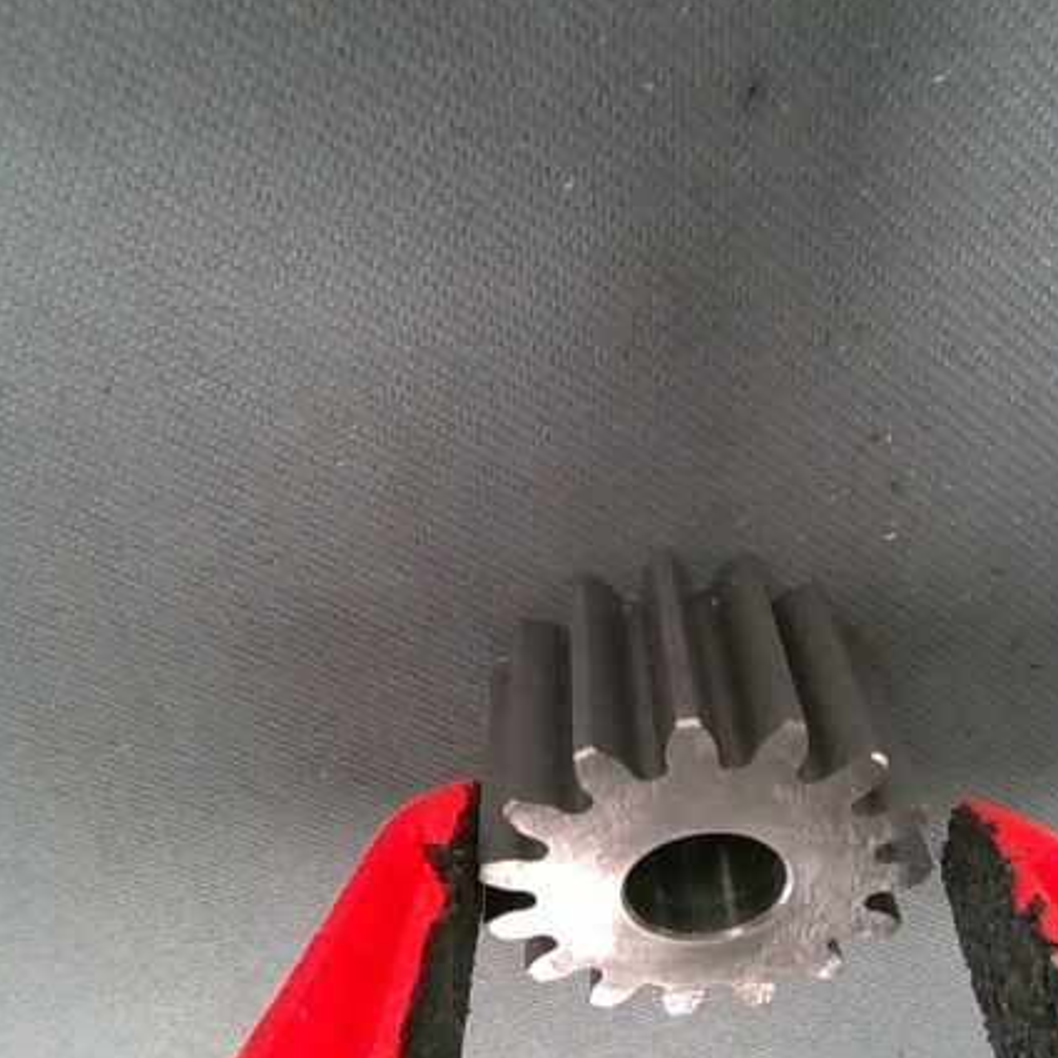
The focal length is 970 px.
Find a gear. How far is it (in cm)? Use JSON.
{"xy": [693, 820], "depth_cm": 8.0}
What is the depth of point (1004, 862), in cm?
8.6
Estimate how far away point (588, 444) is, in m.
0.087
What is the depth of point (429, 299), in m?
0.078
